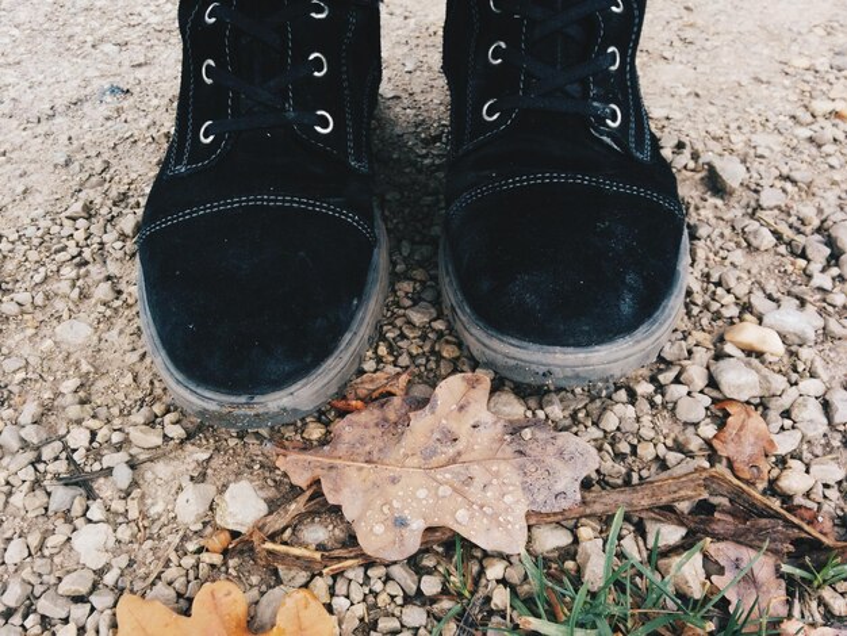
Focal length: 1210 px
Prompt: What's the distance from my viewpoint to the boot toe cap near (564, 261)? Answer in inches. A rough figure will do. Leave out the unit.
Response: 19

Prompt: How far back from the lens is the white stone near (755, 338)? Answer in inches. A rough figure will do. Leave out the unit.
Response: 20

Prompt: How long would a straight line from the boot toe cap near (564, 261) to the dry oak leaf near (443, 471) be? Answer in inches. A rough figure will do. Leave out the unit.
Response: 4

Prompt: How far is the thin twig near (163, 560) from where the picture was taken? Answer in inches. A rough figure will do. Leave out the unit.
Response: 18

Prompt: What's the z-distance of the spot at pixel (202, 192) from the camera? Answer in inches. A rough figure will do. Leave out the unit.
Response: 20

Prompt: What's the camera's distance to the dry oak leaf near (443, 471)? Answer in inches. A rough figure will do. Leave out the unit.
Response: 18

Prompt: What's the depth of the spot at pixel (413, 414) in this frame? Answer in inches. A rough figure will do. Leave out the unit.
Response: 19

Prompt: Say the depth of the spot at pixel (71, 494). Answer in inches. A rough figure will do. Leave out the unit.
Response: 19

